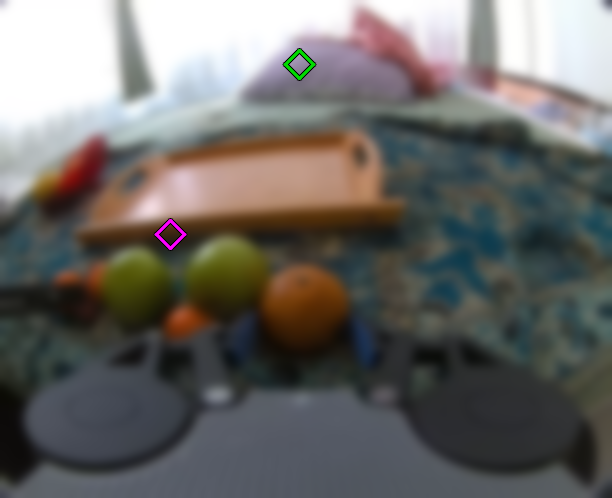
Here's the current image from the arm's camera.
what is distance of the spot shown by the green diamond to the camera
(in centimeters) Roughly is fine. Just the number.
92

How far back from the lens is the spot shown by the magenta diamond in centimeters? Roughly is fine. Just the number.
27

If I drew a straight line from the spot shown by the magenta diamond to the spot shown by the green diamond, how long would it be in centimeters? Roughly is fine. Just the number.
94

